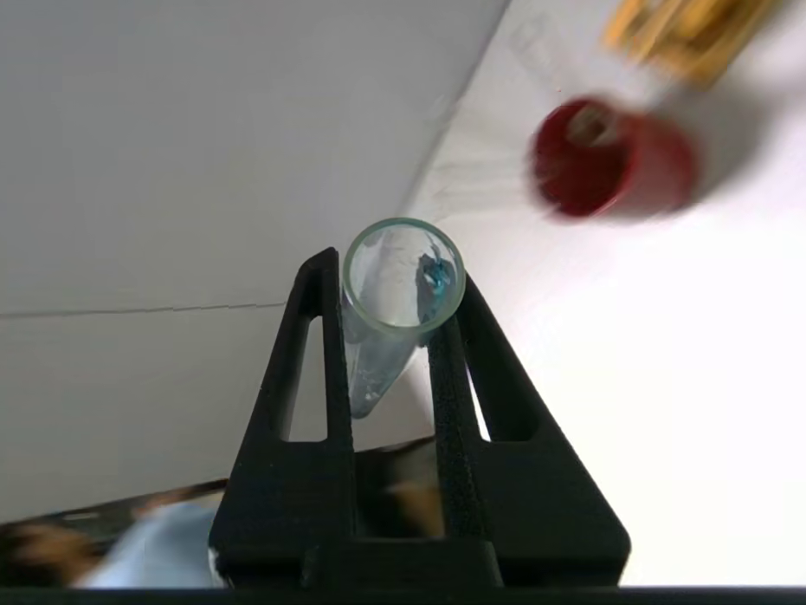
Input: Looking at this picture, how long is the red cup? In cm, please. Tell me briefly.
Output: The object referred to as the red cup is roughly 10.4 cm long.
